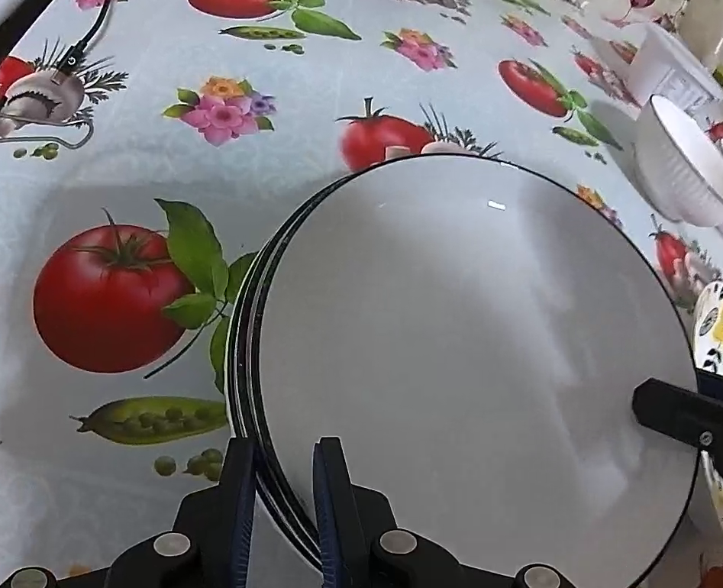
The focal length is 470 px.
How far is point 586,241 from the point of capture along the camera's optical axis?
0.192 m

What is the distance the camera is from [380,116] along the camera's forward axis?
0.265 m

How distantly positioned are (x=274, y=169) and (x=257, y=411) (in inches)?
5.54

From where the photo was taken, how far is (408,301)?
18.0 centimetres

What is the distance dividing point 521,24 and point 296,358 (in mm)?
466

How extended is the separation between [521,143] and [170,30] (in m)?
0.244

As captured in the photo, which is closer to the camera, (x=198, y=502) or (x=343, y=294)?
(x=198, y=502)

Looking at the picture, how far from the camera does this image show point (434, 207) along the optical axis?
0.188 m

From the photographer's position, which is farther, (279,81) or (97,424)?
(279,81)

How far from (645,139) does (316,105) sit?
255mm

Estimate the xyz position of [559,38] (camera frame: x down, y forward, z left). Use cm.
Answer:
(-29.3, 44.9, -23.8)

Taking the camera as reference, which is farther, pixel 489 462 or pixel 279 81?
pixel 279 81

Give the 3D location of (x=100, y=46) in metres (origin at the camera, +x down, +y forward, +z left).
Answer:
(-0.161, 0.232, 0.155)

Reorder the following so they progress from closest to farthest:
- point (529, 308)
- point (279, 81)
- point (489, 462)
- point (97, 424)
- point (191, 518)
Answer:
1. point (191, 518)
2. point (97, 424)
3. point (489, 462)
4. point (529, 308)
5. point (279, 81)

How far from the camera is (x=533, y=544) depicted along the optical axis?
15.1 centimetres

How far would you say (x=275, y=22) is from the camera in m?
0.286

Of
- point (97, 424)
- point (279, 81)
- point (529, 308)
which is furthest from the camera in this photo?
point (279, 81)

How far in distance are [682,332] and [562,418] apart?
0.066m

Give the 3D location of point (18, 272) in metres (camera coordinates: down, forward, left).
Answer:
(-0.012, 0.159, 0.142)

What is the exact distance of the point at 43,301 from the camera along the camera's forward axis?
0.517ft

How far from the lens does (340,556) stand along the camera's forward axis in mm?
74

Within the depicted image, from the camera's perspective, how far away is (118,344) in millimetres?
161

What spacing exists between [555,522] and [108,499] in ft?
0.555
